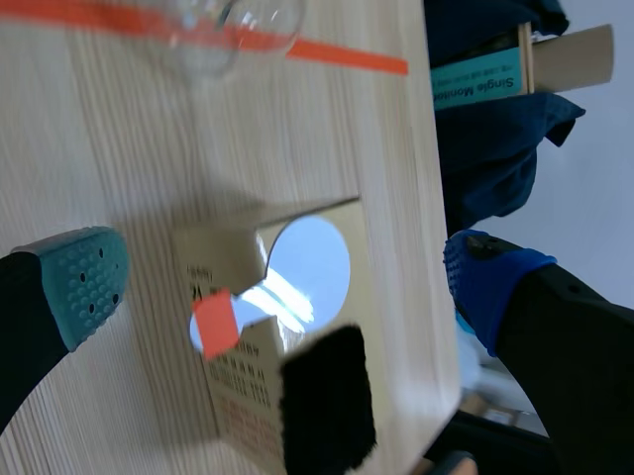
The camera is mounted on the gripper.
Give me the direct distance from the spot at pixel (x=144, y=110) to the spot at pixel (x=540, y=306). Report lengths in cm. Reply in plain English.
A string stretched from the spot at pixel (x=144, y=110) to the spot at pixel (x=540, y=306) would measure 27.4 centimeters.
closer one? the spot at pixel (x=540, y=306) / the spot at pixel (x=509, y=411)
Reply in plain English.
Of the two, the spot at pixel (x=540, y=306) and the spot at pixel (x=509, y=411), the one nearest the camera is the spot at pixel (x=540, y=306).
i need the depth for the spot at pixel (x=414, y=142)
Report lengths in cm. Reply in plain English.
The depth of the spot at pixel (x=414, y=142) is 52.5 centimeters.
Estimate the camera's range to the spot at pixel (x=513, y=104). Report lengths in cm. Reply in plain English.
The scene depth at the spot at pixel (x=513, y=104) is 55.4 centimeters.
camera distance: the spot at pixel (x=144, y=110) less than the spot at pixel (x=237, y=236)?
No.
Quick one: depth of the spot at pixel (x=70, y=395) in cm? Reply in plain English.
The z-distance from the camera to the spot at pixel (x=70, y=395) is 23.8 centimeters.
